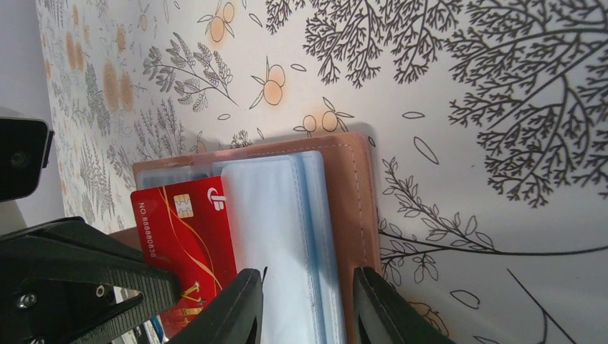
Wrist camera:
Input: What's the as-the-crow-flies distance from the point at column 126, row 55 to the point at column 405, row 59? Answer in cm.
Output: My estimate is 22.0cm.
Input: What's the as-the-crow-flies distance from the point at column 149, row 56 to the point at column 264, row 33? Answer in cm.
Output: Roughly 11.6cm in a straight line.
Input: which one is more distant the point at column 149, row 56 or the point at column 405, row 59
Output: The point at column 149, row 56, by depth.
